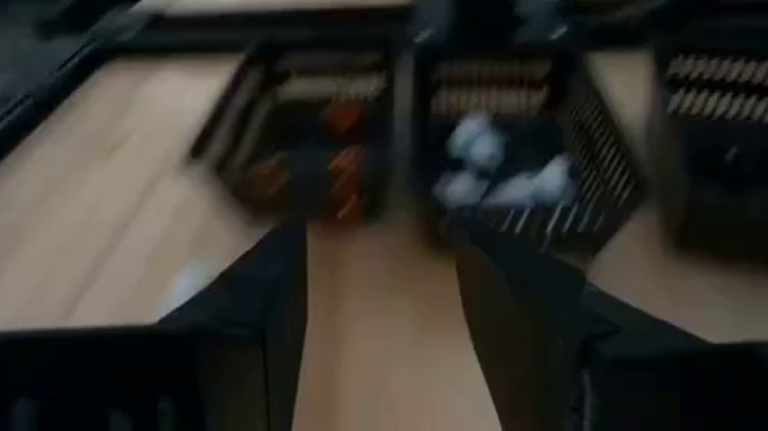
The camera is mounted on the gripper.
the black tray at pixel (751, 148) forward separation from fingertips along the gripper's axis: 19.2 centimeters
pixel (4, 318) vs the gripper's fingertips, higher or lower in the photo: Lower
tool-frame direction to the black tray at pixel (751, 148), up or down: Down
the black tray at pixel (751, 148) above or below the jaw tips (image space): Above
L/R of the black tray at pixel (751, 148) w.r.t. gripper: Right
